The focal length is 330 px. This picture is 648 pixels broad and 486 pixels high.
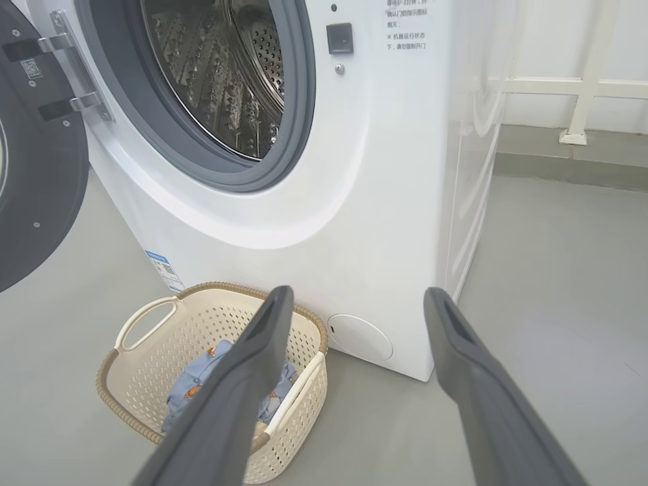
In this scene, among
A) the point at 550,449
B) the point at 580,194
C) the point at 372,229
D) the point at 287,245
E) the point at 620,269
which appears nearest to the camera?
the point at 550,449

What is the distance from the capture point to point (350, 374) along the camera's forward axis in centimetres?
54.4

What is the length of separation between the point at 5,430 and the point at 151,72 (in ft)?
2.135

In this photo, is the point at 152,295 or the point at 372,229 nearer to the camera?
the point at 372,229

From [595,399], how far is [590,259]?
35.2cm

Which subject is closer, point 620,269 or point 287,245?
point 287,245

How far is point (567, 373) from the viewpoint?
478mm

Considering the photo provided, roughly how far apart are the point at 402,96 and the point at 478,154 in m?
0.217

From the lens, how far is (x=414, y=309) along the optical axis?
40.2 cm

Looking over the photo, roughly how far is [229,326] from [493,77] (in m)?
0.558

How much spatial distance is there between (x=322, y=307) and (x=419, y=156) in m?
0.283

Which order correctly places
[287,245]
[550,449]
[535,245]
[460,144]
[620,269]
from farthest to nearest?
[535,245] > [620,269] > [287,245] > [460,144] > [550,449]

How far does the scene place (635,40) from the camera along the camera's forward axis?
0.877m

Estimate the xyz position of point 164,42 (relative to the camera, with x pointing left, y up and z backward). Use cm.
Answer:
(24.4, 30.8, -54.6)

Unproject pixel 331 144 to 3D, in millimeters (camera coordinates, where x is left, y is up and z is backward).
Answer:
(-8, 100, -351)

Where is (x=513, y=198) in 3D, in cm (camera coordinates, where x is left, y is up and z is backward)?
(-53.3, 12.7, -91.1)

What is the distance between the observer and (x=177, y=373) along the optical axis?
558 millimetres

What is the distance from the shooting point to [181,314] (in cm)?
56.8

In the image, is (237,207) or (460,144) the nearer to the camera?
(460,144)

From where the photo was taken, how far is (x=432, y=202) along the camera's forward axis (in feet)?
1.010

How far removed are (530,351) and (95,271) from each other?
105.6cm

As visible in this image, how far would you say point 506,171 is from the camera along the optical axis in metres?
1.015

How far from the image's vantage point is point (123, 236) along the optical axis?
107.5cm
